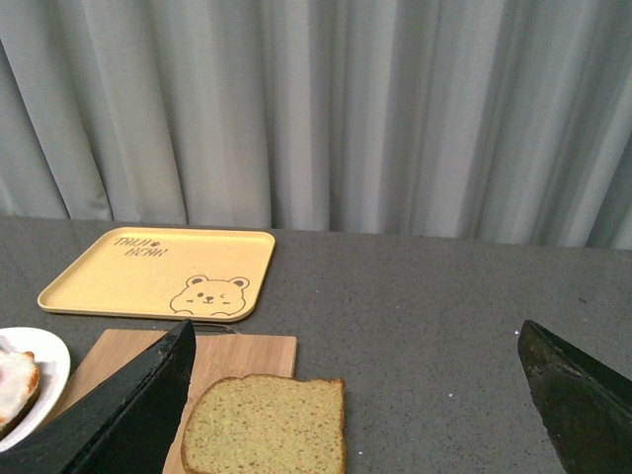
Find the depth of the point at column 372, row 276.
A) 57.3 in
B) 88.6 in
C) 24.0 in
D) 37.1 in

C)

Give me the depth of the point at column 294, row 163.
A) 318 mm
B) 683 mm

B)

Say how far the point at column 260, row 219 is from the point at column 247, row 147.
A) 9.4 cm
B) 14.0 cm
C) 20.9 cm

B)

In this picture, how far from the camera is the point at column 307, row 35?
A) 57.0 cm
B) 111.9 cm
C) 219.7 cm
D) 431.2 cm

A)

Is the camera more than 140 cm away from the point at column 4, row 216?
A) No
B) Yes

A)

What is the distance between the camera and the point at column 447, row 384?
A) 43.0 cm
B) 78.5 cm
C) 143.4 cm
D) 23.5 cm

A)

